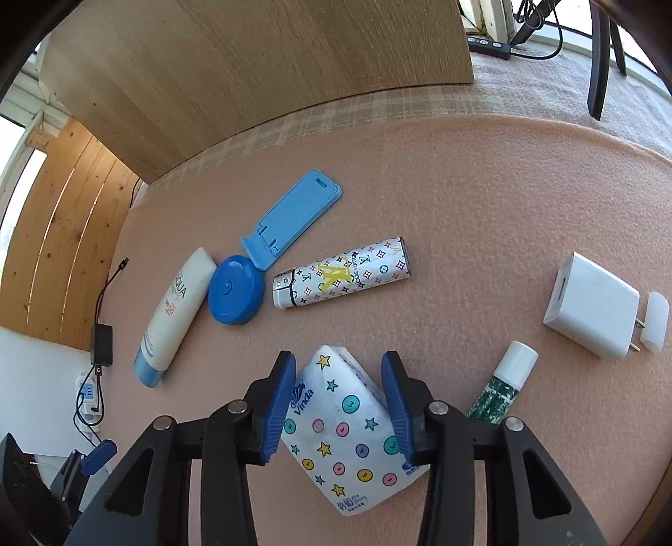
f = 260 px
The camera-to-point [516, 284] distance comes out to 10.7 cm.
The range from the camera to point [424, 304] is 12.7 cm.
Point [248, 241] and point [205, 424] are 14.6 cm apart.
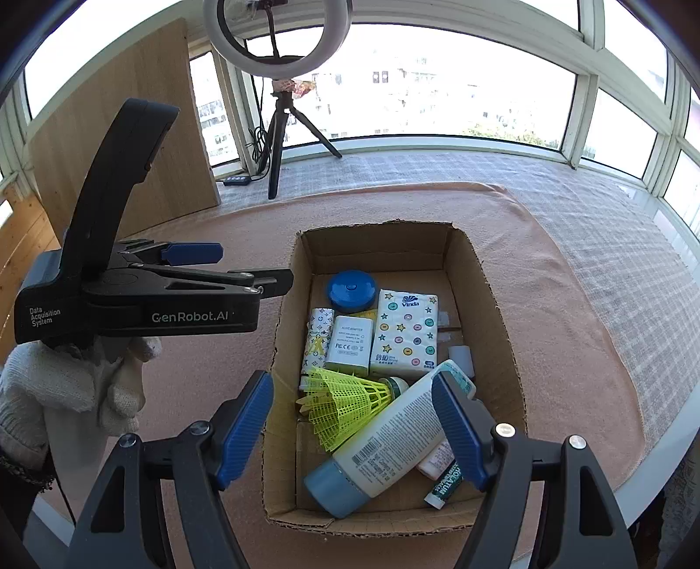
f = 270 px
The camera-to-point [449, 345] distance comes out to 24.4 cm.
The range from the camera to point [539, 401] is 20.2 cm.
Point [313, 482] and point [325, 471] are 1.1 cm apart.
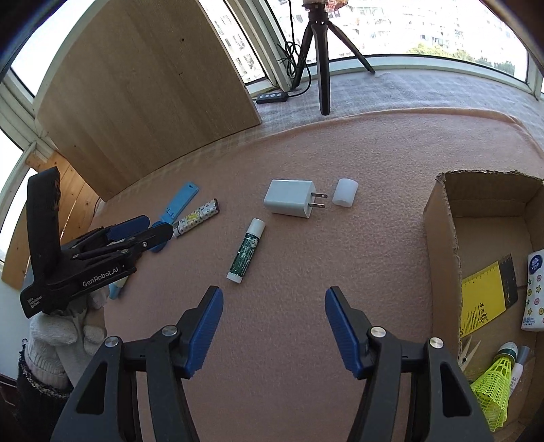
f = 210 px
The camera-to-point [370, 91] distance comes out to 28.0 cm.
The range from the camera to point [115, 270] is 12.8 cm.
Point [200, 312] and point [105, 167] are 55.9 cm apart.
